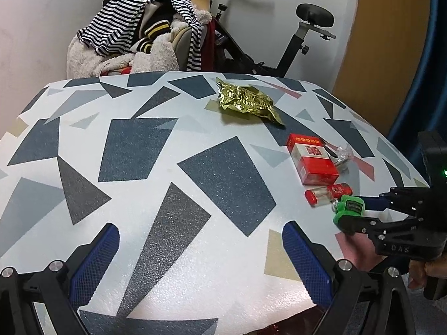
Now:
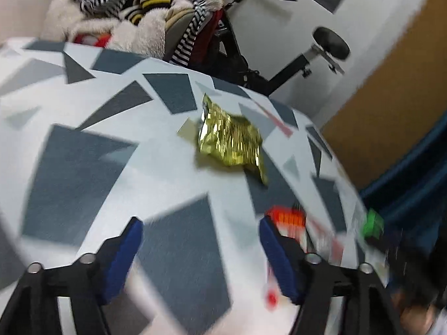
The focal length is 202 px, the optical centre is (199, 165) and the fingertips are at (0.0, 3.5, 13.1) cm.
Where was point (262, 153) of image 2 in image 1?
[275, 109]
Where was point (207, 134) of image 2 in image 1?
[225, 99]
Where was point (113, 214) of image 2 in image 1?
[169, 156]
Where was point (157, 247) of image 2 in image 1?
[205, 172]
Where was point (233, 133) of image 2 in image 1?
[244, 95]
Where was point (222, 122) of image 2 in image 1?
[233, 89]
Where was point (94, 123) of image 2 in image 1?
[142, 113]
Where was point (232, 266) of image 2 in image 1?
[269, 178]
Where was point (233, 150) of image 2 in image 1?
[248, 106]
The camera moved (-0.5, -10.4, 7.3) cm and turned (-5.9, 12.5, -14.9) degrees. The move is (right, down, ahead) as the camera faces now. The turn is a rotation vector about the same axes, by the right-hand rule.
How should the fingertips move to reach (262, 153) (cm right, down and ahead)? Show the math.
Same point in image 1: (275, 109)
Lens distortion: small
Corrected for the turn = (275, 109) rotated by (5.9, -12.5, 14.9) degrees = (243, 106)
Disparity in y = 106 - 153 = -47 px
Pixels from centre = 106 - 165 = -59 px
Depth = (focal length · move down - pixels from centre · move ahead) / disparity = (202 · (-10.4) - (-59) · 7.3) / (-47) = (-2100.8 - (-430.7)) / (-47) = -1670.1 / (-47) = 35.5 cm
Right of the camera ≈ 11.5 cm
Down from the camera ≈ -2.2 cm
From the fingertips = (right, down, depth) - fingertips = (11.5, -2.2, 35.5) - (0.0, 3.5, 13.1) = (11.5, -5.7, 22.4) cm
If I closed now, would that point be between the fingertips? no
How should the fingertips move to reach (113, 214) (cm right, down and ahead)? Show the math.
Same point in image 1: (169, 156)
Lens distortion: small
Corrected for the turn = (169, 156) rotated by (5.9, -12.5, 14.9) degrees = (128, 120)
Disparity in y = 120 - 214 = -94 px
Pixels from centre = 120 - 165 = -45 px
Depth = (focal length · move down - pixels from centre · move ahead) / disparity = (202 · (-10.4) - (-45) · 7.3) / (-94) = (-2100.8 - (-328.5)) / (-94) = -1772.3 / (-94) = 18.9 cm
Right of the camera ≈ -8.7 cm
Down from the camera ≈ 5.0 cm
From the fingertips = (right, down, depth) - fingertips = (-8.7, 5.0, 18.9) - (0.0, 3.5, 13.1) = (-8.7, 1.5, 5.8) cm
If I closed now, would that point be between the fingertips? no
